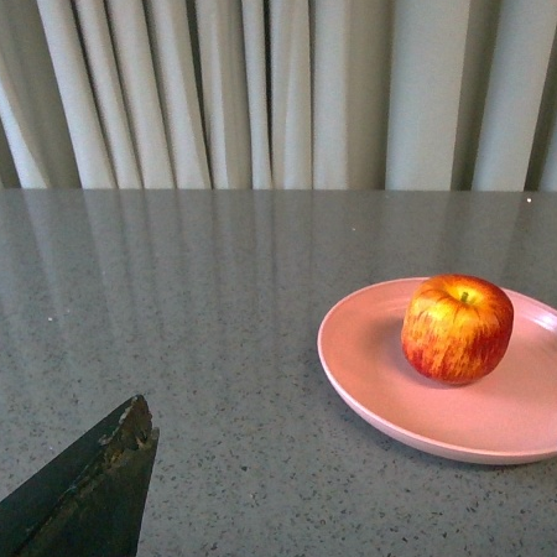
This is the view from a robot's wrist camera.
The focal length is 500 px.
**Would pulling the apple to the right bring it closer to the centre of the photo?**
no

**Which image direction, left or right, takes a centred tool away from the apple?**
left

